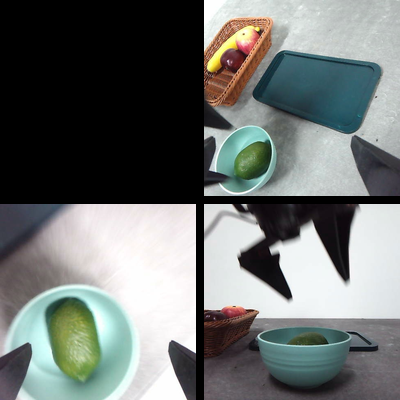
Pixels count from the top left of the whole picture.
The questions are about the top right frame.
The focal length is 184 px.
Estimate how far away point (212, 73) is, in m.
0.570
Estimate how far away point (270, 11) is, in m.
0.653
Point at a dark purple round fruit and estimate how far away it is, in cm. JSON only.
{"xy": [232, 59], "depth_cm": 49.2}
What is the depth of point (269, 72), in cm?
48.9
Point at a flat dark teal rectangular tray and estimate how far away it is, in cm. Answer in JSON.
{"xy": [321, 88], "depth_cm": 40.4}
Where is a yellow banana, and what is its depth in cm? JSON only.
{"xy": [215, 60], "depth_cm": 53.5}
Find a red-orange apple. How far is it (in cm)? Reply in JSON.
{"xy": [247, 40], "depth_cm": 49.4}
